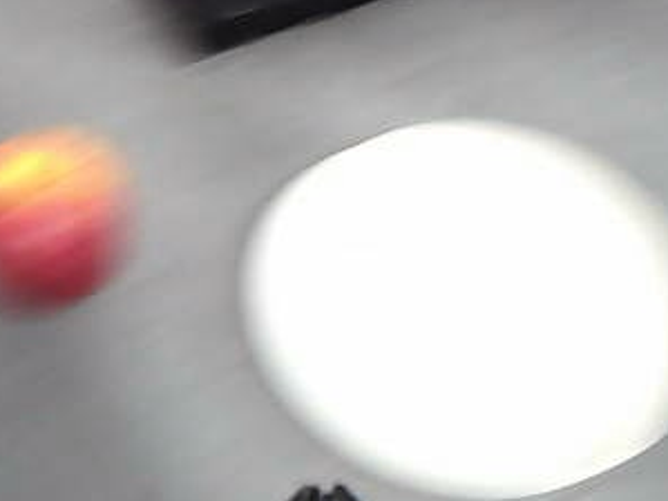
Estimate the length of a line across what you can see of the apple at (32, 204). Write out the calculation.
True span ≈ 7.6 cm
Edges: (32, 135), (32, 307)
Span in the image = 307 − 135 = 172 px
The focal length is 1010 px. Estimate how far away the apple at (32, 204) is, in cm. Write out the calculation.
Distance from the camera = focal length × true span ÷ span in the image = 1010 × 7.6 ÷ 172 = 44.6 cm
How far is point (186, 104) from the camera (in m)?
0.550
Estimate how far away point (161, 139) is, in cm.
53.6
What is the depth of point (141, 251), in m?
0.499
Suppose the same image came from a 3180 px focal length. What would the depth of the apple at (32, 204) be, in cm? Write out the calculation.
Distance from the camera = focal length × true span ÷ span in the image = 3180 × 7.6 ÷ 172 = 140.5 cm
